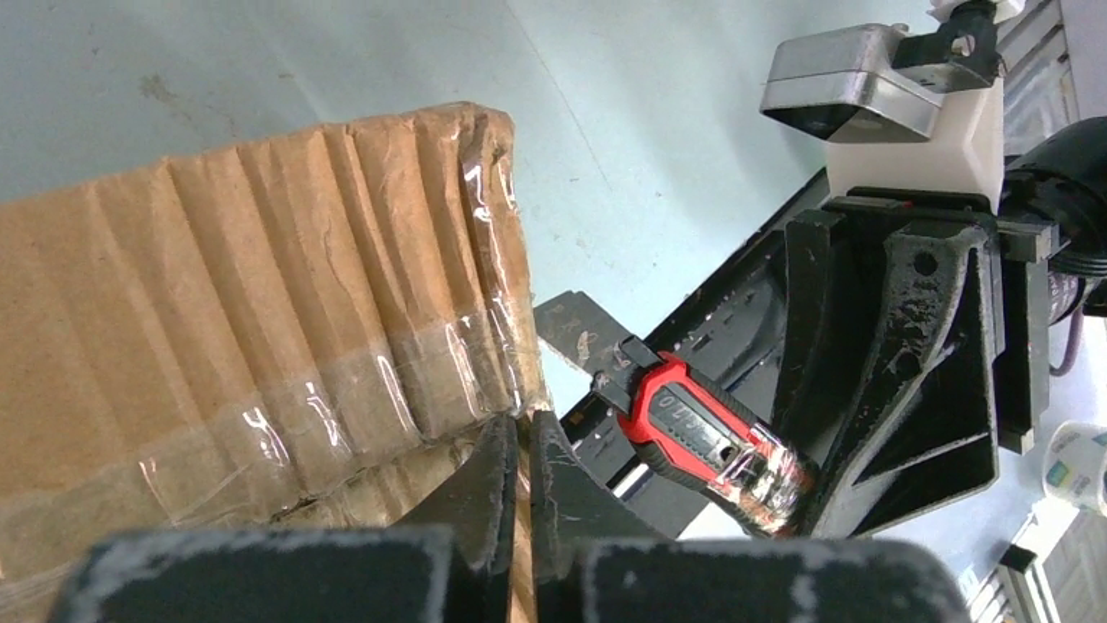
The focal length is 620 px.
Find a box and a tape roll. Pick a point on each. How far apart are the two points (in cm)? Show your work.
Box: pixel (208, 332), depth ≈ 11.2 cm
Tape roll: pixel (1094, 469), depth ≈ 66.5 cm
Offset across the image ≈ 67.9 cm
Depth offset = 66.5 - 11.2 = 55.3 cm
Straight-line distance = sqrt(offset across the image^2 + depth offset^2) = sqrt(67.9^2 + 55.3^2) = 87.6 cm
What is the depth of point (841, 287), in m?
0.223
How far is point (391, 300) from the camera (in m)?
0.123
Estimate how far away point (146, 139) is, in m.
0.273
